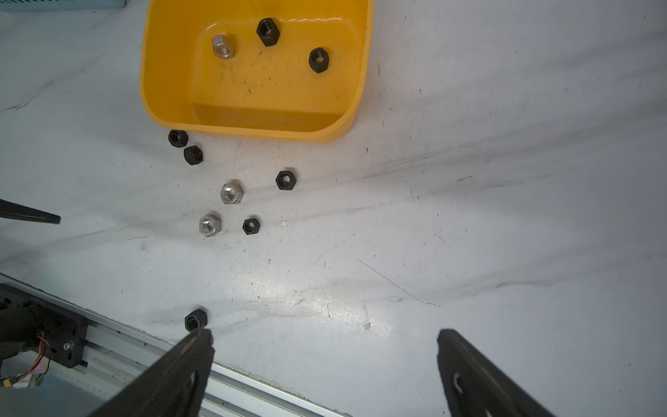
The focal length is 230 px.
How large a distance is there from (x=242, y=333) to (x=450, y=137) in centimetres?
32.7

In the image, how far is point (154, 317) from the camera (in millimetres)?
323

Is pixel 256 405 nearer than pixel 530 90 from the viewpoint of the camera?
No

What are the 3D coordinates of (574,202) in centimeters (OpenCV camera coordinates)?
(24.3, -0.6, 22.6)

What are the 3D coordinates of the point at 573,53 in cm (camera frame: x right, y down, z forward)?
(24.4, -14.2, 22.9)

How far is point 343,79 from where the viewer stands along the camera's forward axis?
0.271 metres

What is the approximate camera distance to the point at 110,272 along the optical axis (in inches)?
13.37

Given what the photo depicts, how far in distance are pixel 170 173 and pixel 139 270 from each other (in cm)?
13.5

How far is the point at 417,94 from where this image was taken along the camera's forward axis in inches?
10.12

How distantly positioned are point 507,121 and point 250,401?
421 mm

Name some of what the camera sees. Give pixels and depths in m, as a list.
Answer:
- silver-grey nut (222,46): 0.285 m

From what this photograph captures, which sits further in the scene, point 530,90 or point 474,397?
point 530,90

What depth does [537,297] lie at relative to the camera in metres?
0.231

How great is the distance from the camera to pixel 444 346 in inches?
3.56

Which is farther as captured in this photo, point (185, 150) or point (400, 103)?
point (185, 150)

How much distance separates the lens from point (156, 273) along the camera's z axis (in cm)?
32.3

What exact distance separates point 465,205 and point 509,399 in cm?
21.6

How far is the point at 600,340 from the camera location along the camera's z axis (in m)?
0.220
